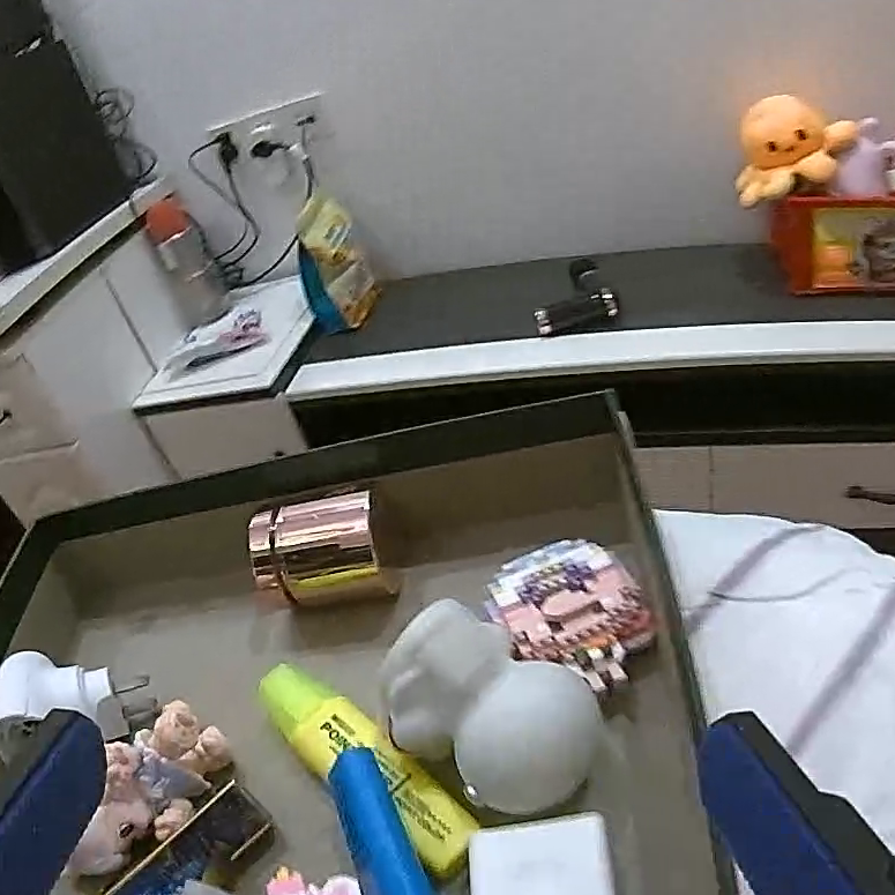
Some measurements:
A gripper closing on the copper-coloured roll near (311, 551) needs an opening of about 5.2 cm.
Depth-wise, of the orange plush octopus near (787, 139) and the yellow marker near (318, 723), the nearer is the yellow marker.
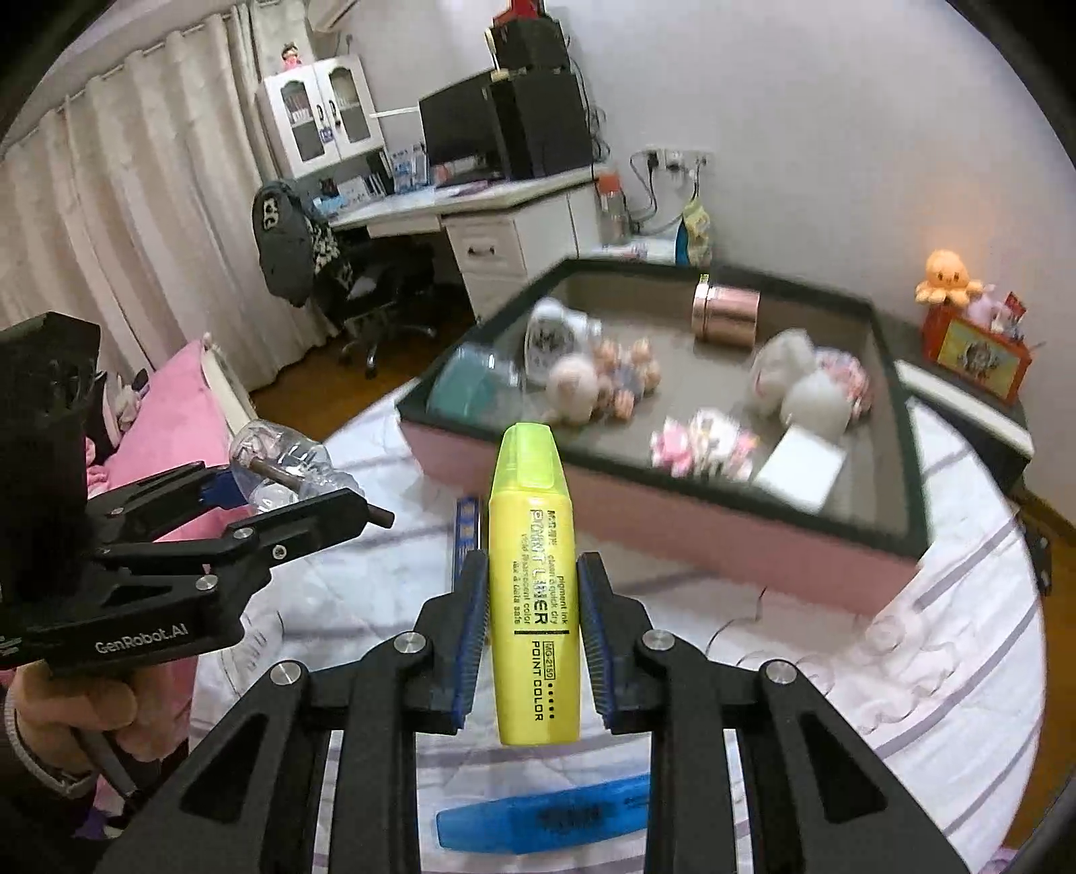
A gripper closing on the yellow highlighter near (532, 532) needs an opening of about 2.4 cm.
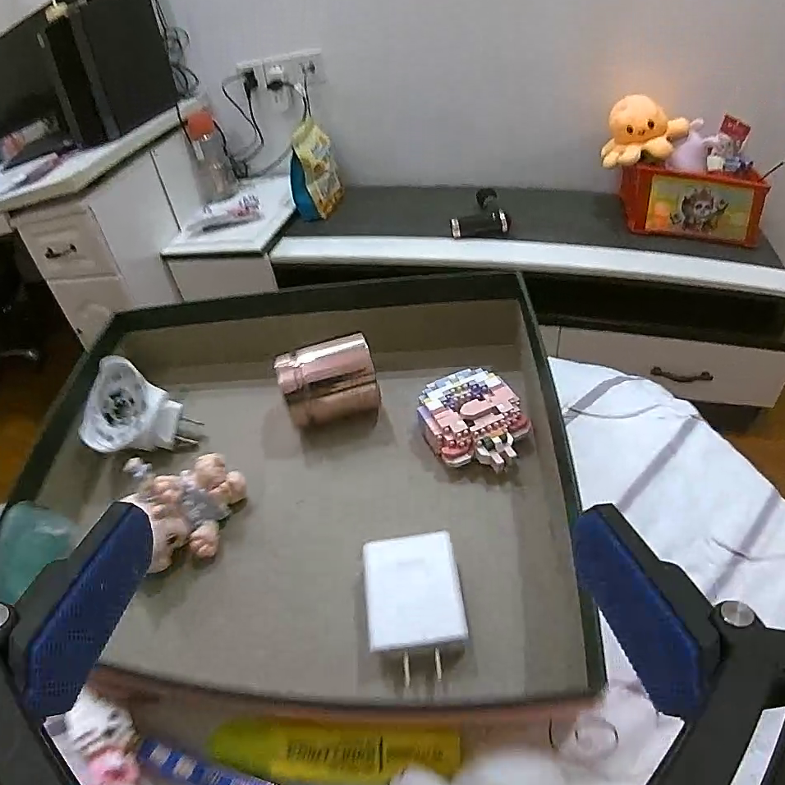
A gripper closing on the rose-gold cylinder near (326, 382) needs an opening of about 5.1 cm.
